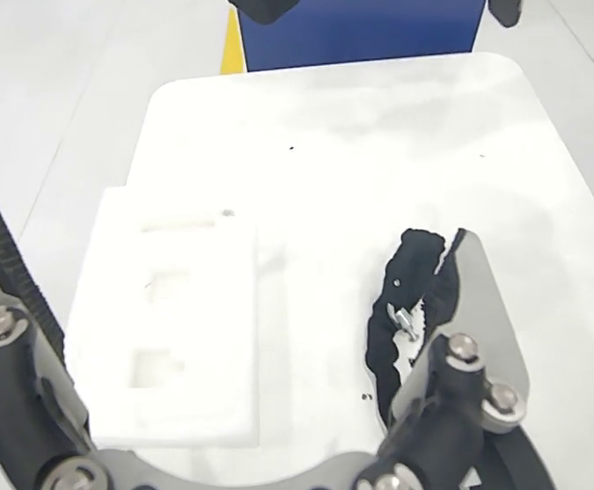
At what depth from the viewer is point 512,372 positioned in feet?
0.304

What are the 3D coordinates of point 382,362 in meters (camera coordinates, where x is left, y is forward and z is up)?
(-0.080, 0.424, -0.111)

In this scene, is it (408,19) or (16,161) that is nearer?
(408,19)

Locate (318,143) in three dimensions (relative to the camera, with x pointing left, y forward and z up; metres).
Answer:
(-0.031, 0.612, 0.146)

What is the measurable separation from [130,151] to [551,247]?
1347 mm

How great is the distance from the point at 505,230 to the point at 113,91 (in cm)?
165.0

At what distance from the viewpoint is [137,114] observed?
1.560m

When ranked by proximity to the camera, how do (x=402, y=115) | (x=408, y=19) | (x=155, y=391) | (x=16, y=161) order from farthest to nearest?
(x=16, y=161)
(x=408, y=19)
(x=402, y=115)
(x=155, y=391)

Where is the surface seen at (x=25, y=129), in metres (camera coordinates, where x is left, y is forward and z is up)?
(1.108, 1.555, 0.469)

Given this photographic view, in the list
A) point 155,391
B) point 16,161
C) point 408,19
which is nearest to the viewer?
point 155,391

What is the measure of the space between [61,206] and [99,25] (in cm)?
118.1

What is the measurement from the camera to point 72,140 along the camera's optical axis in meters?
1.507

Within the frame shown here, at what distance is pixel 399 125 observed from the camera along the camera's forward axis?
0.624 m

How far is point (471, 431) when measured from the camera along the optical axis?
0.080 metres

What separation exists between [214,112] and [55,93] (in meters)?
1.437

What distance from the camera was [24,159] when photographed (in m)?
1.469

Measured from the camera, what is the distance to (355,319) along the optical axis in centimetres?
46.6

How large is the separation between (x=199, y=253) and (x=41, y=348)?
1.334ft

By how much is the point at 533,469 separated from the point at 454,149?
0.567m

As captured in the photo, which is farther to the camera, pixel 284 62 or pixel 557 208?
pixel 284 62

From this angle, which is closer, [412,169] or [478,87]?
[412,169]

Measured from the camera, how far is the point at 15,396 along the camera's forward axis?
0.225ft

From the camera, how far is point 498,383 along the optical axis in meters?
0.088
